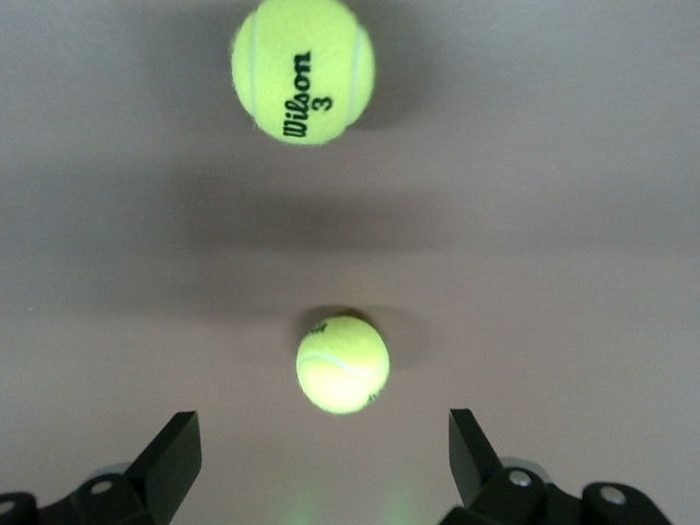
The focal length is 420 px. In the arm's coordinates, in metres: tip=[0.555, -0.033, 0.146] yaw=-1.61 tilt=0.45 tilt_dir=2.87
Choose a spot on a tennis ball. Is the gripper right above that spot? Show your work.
Tennis ball: pixel (302, 55)
Going straight down, the gripper lands at: (358, 238)
Offset right in the picture ≈ -0.020 m
Offset up in the picture ≈ 0.119 m
Picture right, in the arm's axes = (cos(yaw), sin(yaw)) = (cos(-1.61), sin(-1.61)) = (-0.039, -0.999)
Picture up, in the arm's axes = (-sin(yaw), cos(yaw)) = (0.999, -0.039)
Move = offset right × picture right + offset up × picture up = -0.020 × (-0.039, -0.999) + 0.119 × (0.999, -0.039) = (0.120, 0.015) m
Target = tip + move = (0.555, -0.033) + (0.120, 0.015) = (0.675, -0.018) m
Distance to move = √(0.120² + 0.015²) = 0.121 m
Lined up (within 0.02 m)? 0.121 ≥ 0.02, so no
